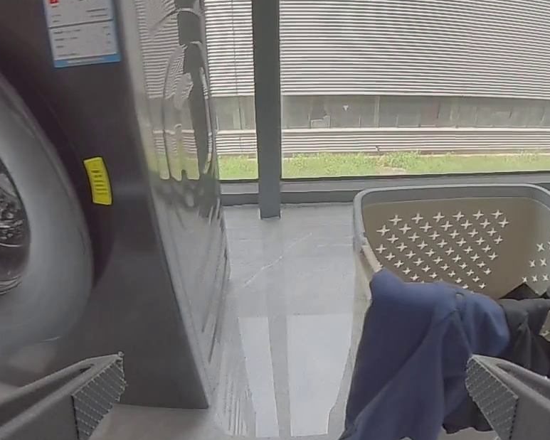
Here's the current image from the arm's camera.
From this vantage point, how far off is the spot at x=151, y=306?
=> 46.8 centimetres
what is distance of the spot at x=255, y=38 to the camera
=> 85.1 centimetres
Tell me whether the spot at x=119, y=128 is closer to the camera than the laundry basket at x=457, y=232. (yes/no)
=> yes
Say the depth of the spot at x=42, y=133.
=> 29.2 centimetres
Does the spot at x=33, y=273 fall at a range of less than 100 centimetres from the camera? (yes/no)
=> yes
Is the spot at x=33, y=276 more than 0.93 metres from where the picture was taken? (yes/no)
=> no
